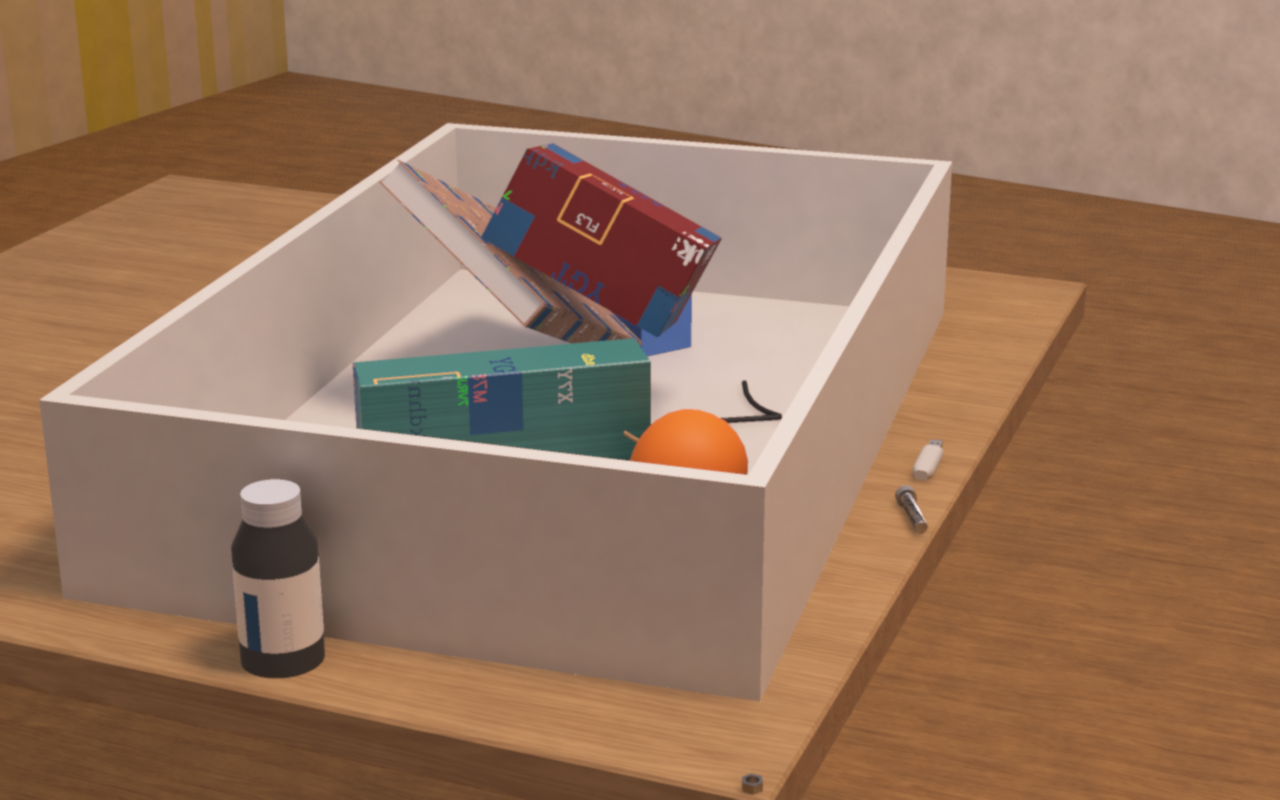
Q1. I want to know how far the bolt at (911,507) is from the bottle at (277,583). Give it in m. A rough figure will do. Return JSON.
A1. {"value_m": 0.4}

Q2. I want to know how far the nut at (752,784) is from the spot at (1226,120). Give it in m. A rough figure will do. Return JSON.
A2. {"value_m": 3.3}

Q3. I want to know how far the box at (601,237) is from the spot at (115,779). Give it in m. A rough figure will do. Return JSON.
A3. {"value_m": 1.2}

